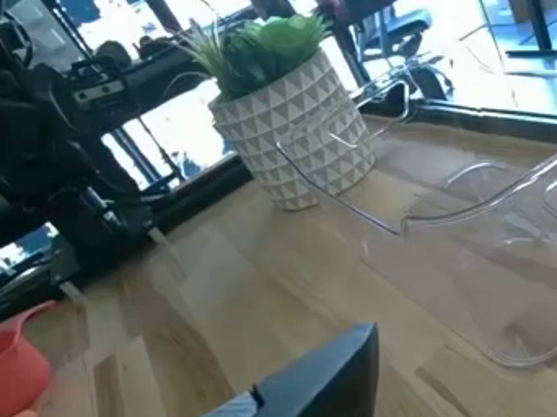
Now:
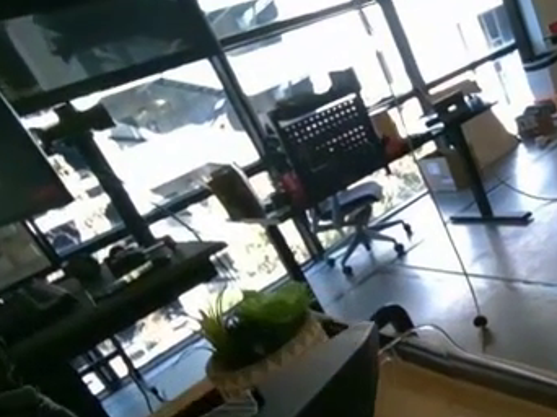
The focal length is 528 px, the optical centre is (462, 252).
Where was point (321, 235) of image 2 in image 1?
[368, 65]
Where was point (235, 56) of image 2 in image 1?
out of view
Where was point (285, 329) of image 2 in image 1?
[290, 56]
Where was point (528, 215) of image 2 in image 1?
out of view
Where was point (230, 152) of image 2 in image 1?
out of view
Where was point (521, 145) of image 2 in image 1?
out of view
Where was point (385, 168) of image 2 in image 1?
out of view
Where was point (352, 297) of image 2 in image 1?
hidden
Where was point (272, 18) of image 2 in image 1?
out of view
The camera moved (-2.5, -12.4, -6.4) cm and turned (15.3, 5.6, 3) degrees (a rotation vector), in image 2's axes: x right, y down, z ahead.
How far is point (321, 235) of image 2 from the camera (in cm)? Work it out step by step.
Match in image 1: (368, 65)
Lens distortion: small
Corrected for the turn = (368, 65) rotated by (-15.3, -5.6, -3) degrees = (314, 217)
Parallax in y = 217 − 235 = -18 px
Pixels from centre = 217 − 252 = -35 px
Depth = (focal length × move down − pixels from centre × move ahead) / parallax = (528 × (-12.4) − (-35) × (-6.4)) / (-18) = (-6547.2 − 224) / (-18) = -6771.2 / (-18) = 376.2 cm
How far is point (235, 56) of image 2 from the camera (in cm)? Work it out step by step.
Match in image 1: out of view, so can't triangulate
Depth by eye ≈ 378.5 cm
